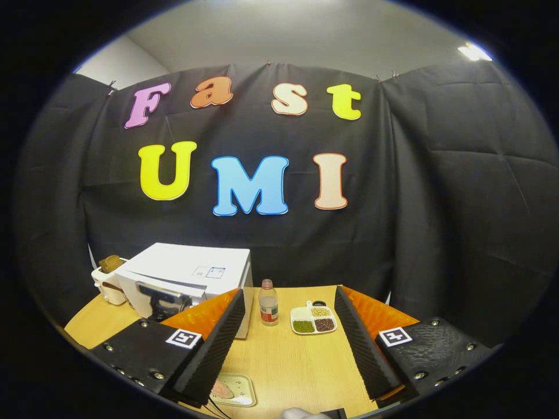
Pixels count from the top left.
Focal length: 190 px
What's the range from the camera to the microwave at 194,269, in cm?
Answer:
48.1 cm.
Which is further off, point 410,153 or point 435,215?
Answer:
Point 410,153.
Who's farther from the camera here, point 236,271 or point 138,213?
Answer:
Point 138,213.
In this picture, how far from the camera is point 350,89, in cm?
Answer:
79.6 cm.
depth from camera for point 195,122
Measure in cm.
Answer:
75.1 cm.
